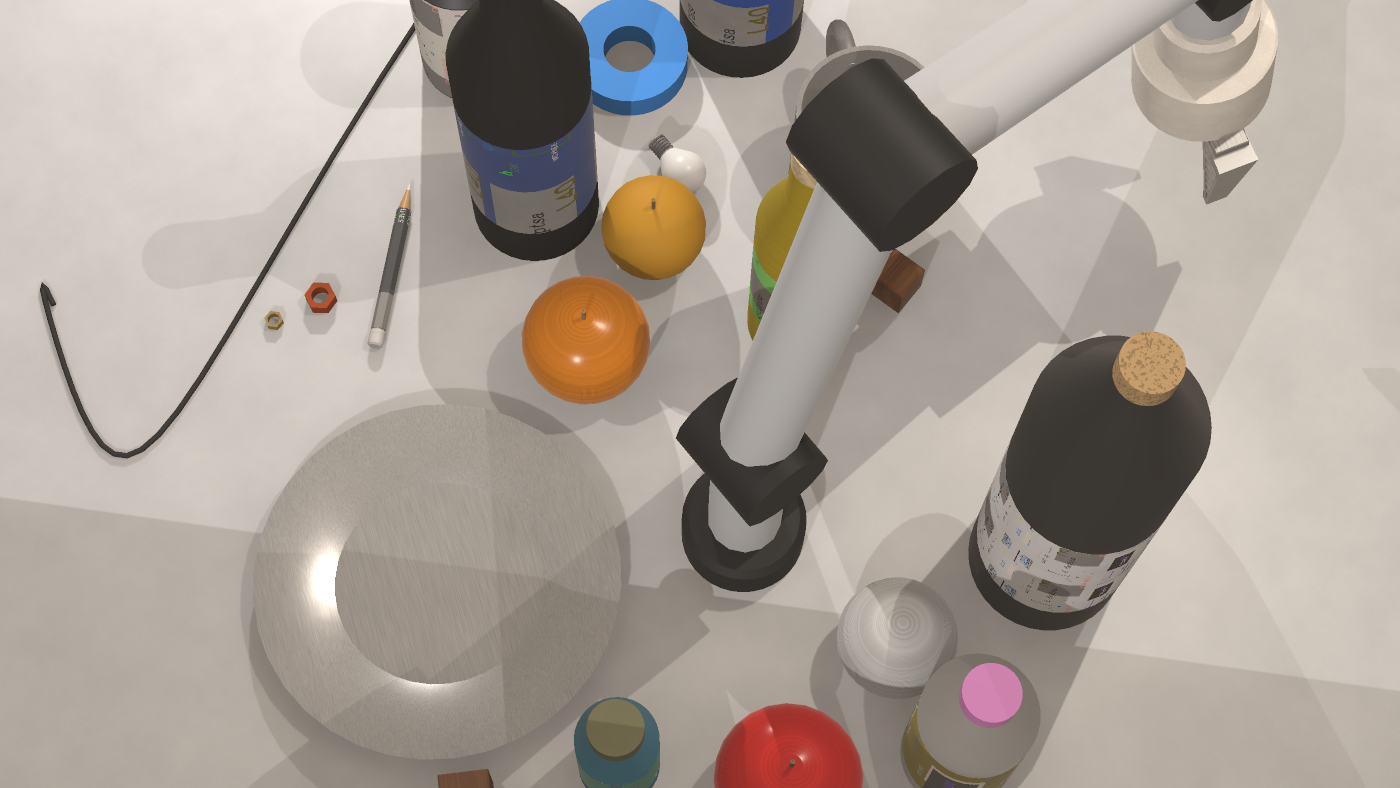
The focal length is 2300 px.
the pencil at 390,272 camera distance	136 centimeters
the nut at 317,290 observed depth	136 centimeters
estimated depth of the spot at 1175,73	116 centimeters
